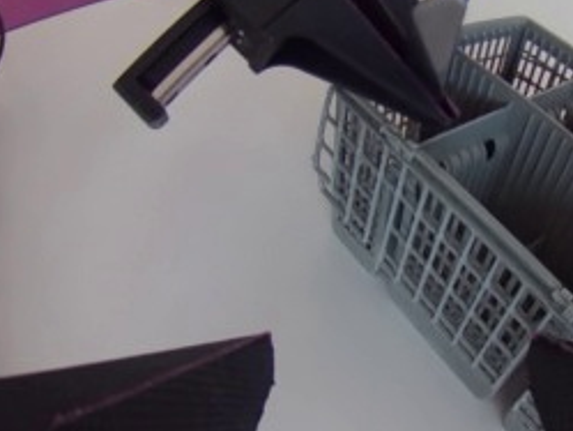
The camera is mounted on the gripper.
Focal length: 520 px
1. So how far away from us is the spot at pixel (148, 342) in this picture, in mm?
roughly 290 millimeters
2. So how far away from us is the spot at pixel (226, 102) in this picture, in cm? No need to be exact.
roughly 43 centimeters
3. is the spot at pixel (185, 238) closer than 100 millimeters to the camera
no
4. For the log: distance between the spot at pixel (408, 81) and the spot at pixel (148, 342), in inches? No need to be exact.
roughly 8 inches
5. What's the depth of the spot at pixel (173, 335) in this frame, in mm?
roughly 292 millimeters
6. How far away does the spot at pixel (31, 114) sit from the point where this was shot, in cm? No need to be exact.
roughly 43 centimeters
